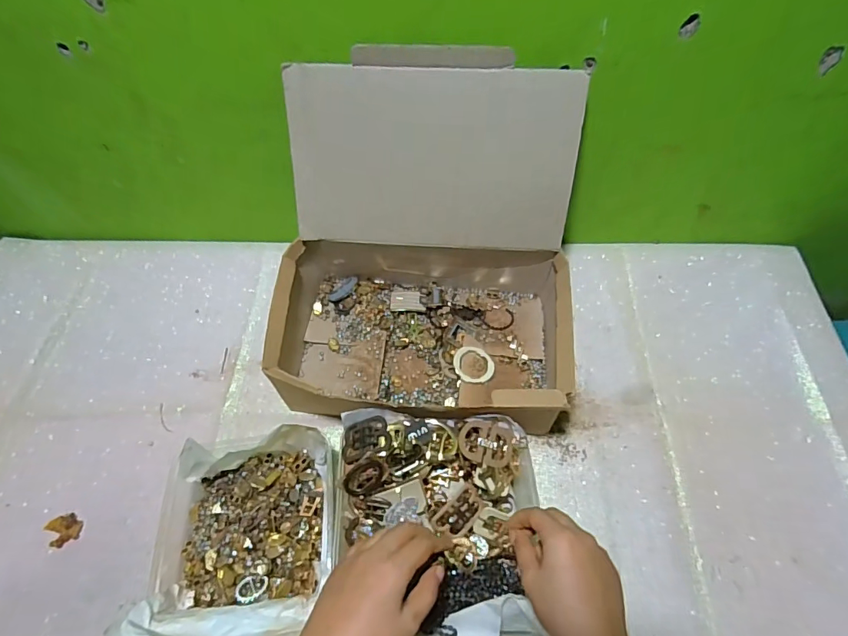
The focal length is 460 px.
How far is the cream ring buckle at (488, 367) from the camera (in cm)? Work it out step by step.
Edge pixels: (452, 364), (494, 364)
True span ≈ 5.2 cm
Span in the image = 494 − 452 = 42 px
Depth = focal length × true span / span in the image = 460 × 5.2 / 42 = 57.0 cm
